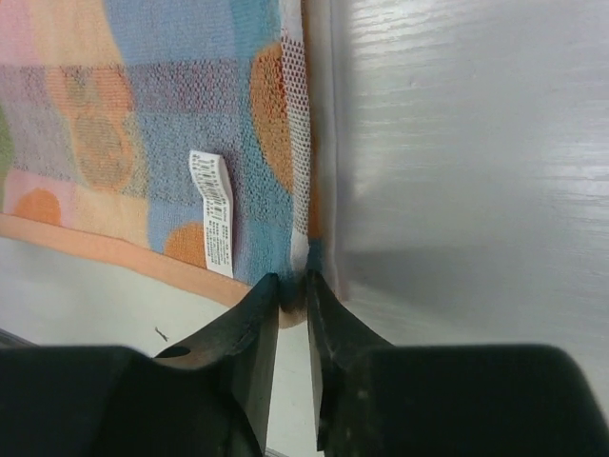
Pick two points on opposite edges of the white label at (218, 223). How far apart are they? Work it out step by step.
Real size ≈ 5.6 cm
Endpoints: (206, 153), (227, 276)
Apparent size = sqrt((227 - 206)^2 + (276 - 153)^2) = 125 px
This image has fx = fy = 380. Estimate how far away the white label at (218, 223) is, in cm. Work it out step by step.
Depth = focal length * real size / apparent size = 380 * 5.6 / 125 = 17.0 cm
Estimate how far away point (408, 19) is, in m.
0.108
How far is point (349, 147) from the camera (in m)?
0.131
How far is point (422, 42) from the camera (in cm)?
10.8
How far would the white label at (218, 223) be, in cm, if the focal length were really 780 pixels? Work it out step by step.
Depth = focal length * real size / apparent size = 780 * 5.6 / 125 = 34.9 cm
